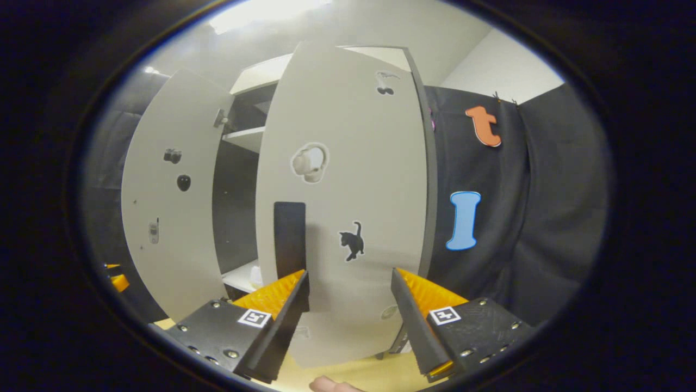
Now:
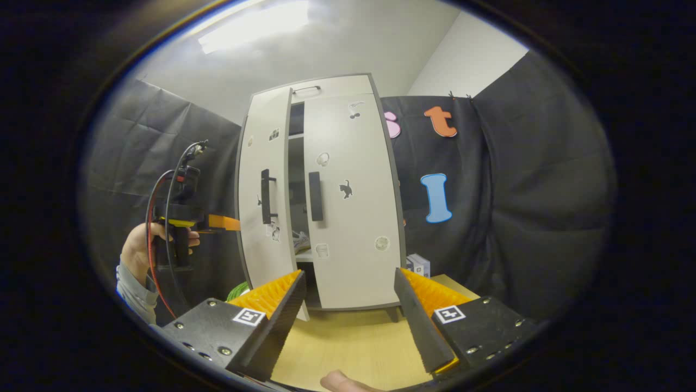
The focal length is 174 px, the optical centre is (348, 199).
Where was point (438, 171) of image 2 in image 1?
[473, 188]
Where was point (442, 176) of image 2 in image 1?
[476, 196]
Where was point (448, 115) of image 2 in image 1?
[493, 120]
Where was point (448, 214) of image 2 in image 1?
[472, 242]
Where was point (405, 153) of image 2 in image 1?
[438, 159]
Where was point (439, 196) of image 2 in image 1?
[467, 219]
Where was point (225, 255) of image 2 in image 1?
hidden
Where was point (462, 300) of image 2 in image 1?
on the gripper
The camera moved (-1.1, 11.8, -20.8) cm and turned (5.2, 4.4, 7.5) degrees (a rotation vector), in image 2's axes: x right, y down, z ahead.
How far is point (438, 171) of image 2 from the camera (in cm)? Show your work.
In image 1: (473, 188)
Lens distortion: too large to triangulate
Depth by eye ~ 91.8 cm
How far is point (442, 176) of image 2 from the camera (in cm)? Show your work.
In image 1: (476, 196)
Lens distortion: too large to triangulate
Depth by eye ~ 91.1 cm
